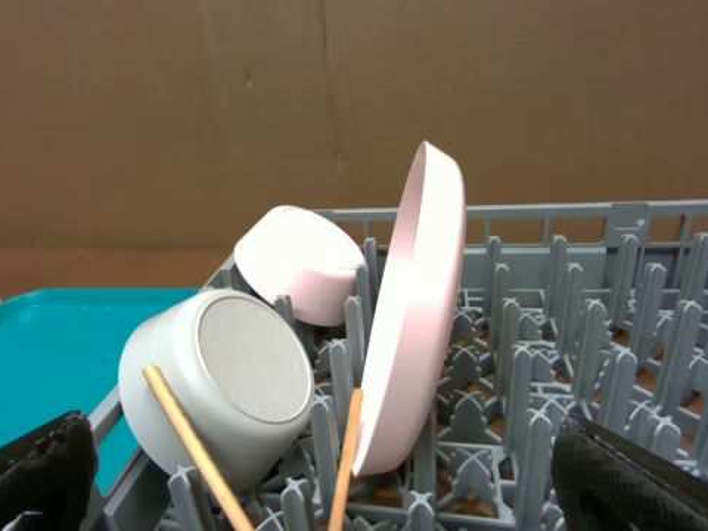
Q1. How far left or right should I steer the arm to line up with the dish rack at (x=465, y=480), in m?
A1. 0.083 meters to the right or so.

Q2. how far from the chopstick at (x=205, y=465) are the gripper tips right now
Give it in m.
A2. I estimate 0.141 meters.

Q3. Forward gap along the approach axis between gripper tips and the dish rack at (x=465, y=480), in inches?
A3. Around 5.1 inches forward.

